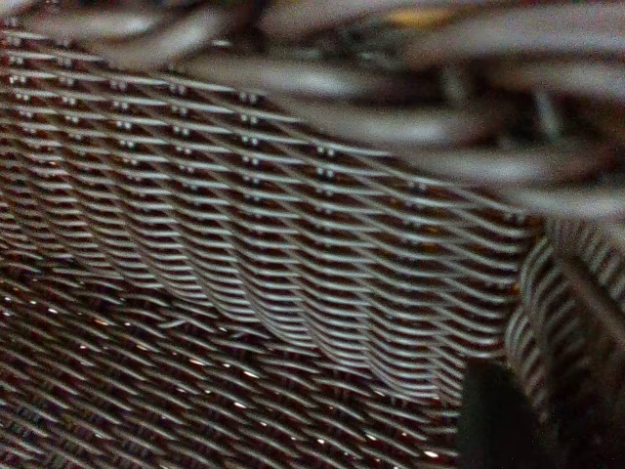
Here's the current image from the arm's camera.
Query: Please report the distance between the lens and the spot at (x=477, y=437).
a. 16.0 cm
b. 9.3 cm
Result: b. 9.3 cm
